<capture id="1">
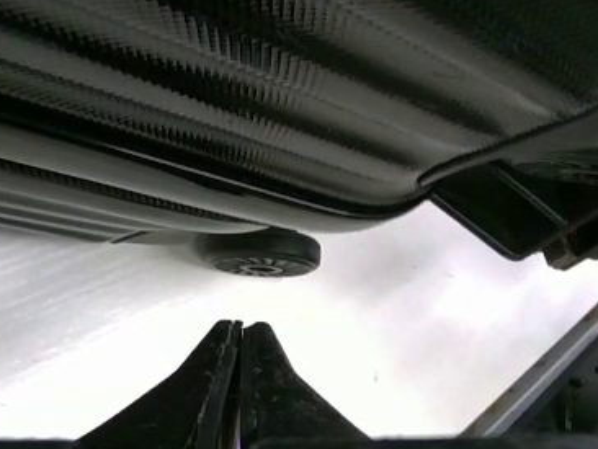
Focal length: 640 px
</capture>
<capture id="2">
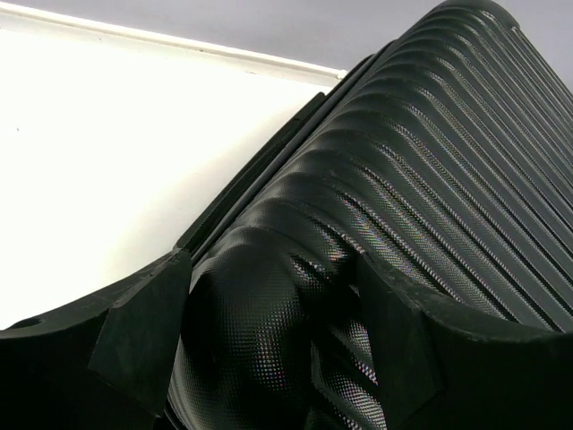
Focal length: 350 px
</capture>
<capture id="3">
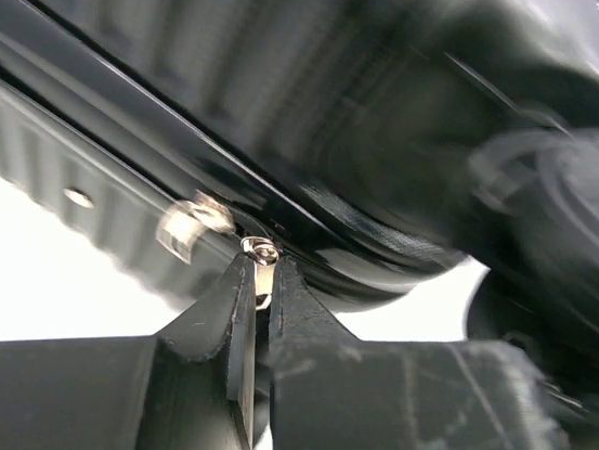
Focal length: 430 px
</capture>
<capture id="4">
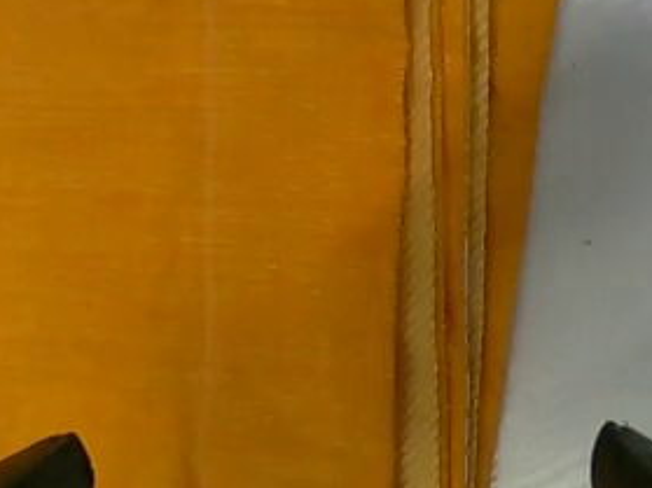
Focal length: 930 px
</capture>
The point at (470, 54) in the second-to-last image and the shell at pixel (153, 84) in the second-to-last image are 8.7 centimeters apart.
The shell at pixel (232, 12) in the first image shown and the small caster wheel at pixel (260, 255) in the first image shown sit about 20.2 centimeters from each other.
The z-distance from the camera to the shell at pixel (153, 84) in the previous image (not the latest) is 12.3 centimeters.
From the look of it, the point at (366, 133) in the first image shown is 12.0 centimeters from the camera.
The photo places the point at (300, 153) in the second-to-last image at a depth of 12.4 centimeters.
